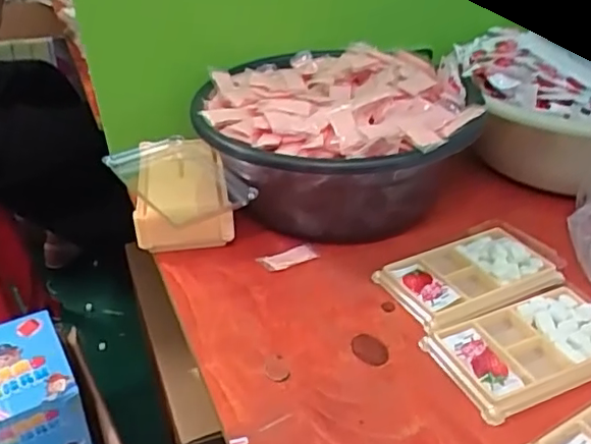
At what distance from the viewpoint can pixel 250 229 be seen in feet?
1.786

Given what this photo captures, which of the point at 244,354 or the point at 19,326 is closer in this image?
the point at 244,354

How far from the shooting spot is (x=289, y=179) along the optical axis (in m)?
0.494

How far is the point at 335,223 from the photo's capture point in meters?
0.518

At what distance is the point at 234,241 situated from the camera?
21.20 inches

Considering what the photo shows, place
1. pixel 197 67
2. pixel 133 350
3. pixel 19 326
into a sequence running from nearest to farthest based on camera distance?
pixel 197 67
pixel 19 326
pixel 133 350

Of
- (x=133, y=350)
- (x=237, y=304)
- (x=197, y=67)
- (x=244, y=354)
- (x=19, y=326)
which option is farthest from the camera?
(x=133, y=350)

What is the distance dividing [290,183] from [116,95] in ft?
0.703

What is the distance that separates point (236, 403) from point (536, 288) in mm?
248

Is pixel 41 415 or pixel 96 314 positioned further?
pixel 96 314

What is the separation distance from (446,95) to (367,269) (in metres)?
0.179

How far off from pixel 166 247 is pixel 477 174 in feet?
1.054

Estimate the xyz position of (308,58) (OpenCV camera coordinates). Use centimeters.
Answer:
(1.4, -17.5, 65.0)

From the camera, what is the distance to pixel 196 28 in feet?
1.402

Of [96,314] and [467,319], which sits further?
[96,314]

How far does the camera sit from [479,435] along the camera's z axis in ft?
1.240

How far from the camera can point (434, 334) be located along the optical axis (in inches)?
17.16

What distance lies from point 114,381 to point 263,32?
3.426 ft

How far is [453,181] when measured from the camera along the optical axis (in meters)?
0.598

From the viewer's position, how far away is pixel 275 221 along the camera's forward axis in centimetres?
53.5

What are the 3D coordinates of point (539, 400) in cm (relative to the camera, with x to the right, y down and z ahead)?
(15.8, 11.6, 39.3)

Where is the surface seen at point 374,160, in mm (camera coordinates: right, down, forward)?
(61, -47, 466)

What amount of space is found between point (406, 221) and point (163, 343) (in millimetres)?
564
